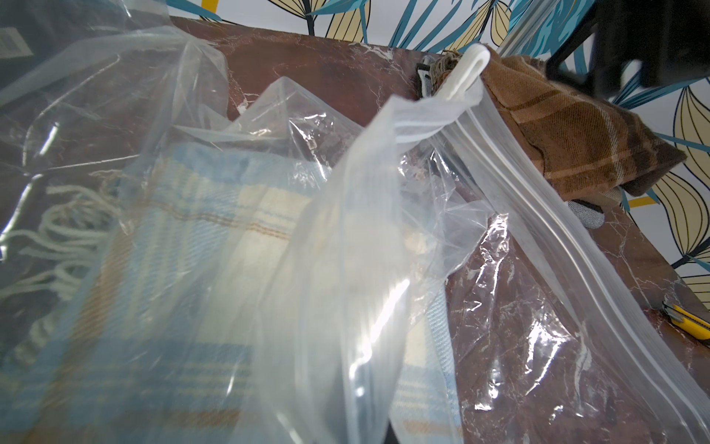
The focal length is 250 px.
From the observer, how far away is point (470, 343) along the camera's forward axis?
239 millimetres

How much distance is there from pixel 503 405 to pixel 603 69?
0.877 feet

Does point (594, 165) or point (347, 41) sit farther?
point (347, 41)

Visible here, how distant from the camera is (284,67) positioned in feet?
1.092

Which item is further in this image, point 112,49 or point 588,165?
point 588,165

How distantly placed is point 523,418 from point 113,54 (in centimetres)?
50.6

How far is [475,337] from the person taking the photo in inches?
9.58

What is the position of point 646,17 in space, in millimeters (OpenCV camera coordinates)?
(199, -129, 168)

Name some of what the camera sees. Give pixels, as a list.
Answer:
- folded blue plaid blanket [185,238]
- white slider [467,71]

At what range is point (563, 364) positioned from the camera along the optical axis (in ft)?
0.870

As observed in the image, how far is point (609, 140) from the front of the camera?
1.088 ft

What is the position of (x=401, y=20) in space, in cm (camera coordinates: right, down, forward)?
(8.9, -35.8, 47.3)

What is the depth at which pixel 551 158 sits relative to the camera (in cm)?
33.2

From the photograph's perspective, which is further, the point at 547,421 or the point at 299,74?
the point at 299,74

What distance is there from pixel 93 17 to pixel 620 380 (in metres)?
0.687

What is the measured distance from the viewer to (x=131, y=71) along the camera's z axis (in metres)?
0.244

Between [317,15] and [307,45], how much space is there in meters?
0.072

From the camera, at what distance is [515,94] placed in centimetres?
37.8
